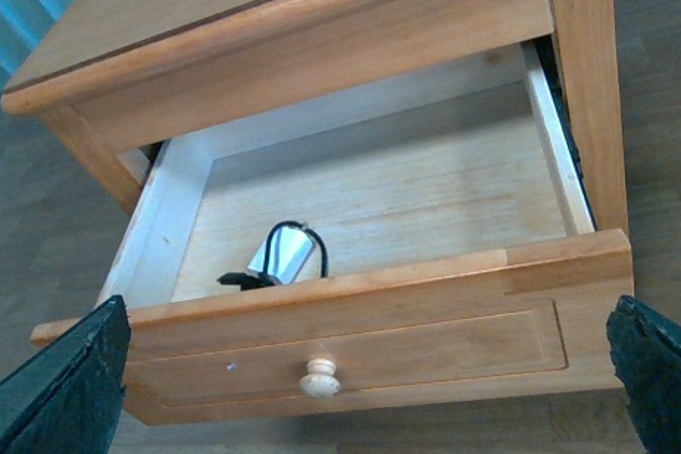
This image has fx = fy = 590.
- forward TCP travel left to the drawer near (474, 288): 16 cm
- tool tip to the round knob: 28 cm
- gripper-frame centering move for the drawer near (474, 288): right: 8 cm, down: 13 cm
